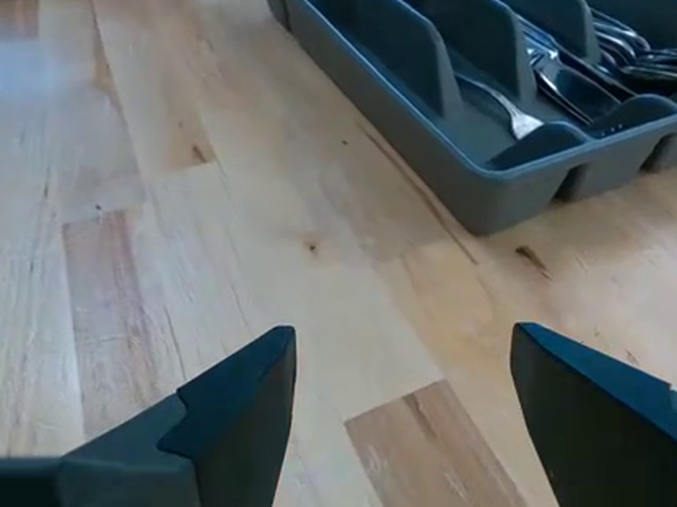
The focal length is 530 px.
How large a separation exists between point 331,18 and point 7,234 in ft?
0.900

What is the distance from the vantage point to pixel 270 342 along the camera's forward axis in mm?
92

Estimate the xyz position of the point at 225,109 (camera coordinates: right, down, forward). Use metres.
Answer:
(-0.073, -0.094, 0.347)

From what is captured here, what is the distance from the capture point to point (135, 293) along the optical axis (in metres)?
0.240

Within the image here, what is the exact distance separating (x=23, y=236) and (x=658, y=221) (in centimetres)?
32.0

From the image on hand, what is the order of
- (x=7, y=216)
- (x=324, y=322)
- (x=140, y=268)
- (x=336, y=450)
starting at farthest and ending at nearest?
(x=7, y=216)
(x=140, y=268)
(x=324, y=322)
(x=336, y=450)

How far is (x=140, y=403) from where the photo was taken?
202mm

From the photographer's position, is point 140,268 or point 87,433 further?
point 140,268

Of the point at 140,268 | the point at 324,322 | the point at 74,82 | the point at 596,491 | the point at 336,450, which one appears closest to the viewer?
the point at 596,491

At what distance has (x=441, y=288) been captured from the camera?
0.771 ft

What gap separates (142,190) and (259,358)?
0.233 m

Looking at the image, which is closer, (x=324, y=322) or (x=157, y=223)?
(x=324, y=322)

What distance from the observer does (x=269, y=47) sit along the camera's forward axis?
40.8cm

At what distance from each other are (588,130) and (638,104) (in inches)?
1.22

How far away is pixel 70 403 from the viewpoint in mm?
203

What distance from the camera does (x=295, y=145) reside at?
1.035 ft

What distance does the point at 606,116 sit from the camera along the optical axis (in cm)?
27.4

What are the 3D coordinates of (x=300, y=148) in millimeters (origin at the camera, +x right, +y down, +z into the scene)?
(-22, -62, 314)

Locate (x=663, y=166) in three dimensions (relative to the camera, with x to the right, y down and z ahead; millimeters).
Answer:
(179, -48, 282)

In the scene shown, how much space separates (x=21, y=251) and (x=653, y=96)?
0.321 metres

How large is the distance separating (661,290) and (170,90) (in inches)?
12.63

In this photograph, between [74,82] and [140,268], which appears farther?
[74,82]

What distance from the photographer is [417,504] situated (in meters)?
0.171
